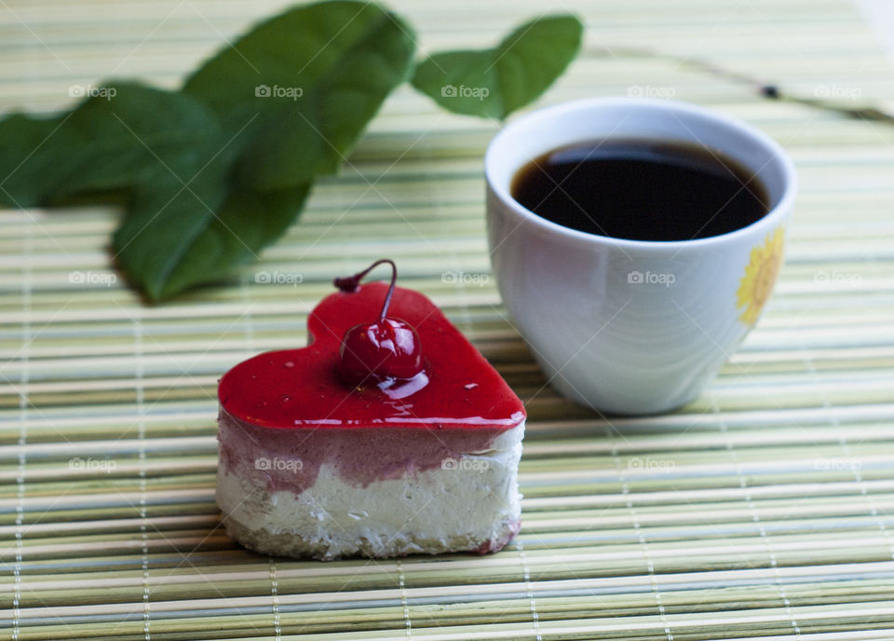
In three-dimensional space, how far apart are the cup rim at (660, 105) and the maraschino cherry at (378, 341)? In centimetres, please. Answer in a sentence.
I'd say 11.7 cm.
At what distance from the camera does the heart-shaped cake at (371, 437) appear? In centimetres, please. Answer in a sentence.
I'd estimate 37.6 cm.
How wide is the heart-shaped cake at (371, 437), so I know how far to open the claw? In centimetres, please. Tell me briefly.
Around 7.0 cm, I'd say.
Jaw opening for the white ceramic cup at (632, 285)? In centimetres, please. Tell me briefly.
Approximately 7.7 cm.
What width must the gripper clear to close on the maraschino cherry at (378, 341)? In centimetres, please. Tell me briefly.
Approximately 1.8 cm.
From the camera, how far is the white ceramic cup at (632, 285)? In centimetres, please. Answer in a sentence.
The depth is 39.5 cm.
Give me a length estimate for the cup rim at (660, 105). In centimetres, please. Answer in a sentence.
I make the cup rim at (660, 105) about 8.0 cm.
